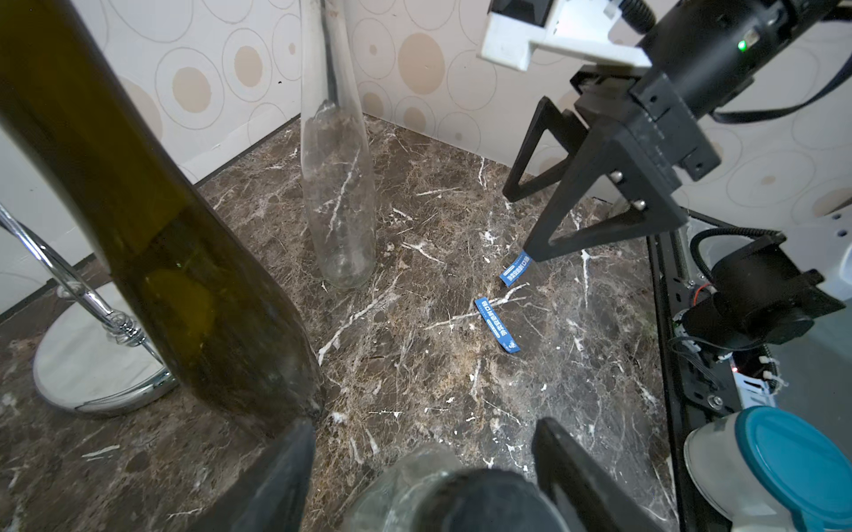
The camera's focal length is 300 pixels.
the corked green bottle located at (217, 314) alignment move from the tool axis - 3.7 inches left, 0.2 inches up
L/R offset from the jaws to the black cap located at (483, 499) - 0.4 inches right
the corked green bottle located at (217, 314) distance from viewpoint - 5.4 inches
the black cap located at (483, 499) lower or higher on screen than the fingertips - lower
